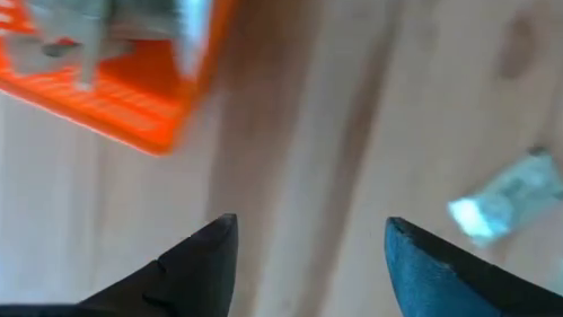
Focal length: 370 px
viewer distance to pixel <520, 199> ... 0.21 meters
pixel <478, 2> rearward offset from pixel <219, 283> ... 0.11 meters
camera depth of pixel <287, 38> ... 0.21 meters
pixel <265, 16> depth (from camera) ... 0.20 meters
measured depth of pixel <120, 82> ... 0.21 meters
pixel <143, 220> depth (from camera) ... 0.23 meters
